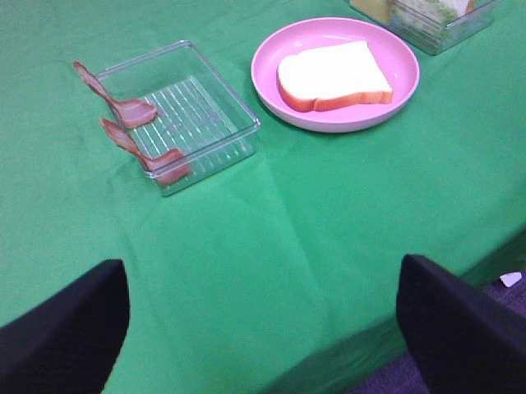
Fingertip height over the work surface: 24 centimetres
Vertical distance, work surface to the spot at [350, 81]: 3 centimetres
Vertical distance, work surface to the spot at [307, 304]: 0 centimetres
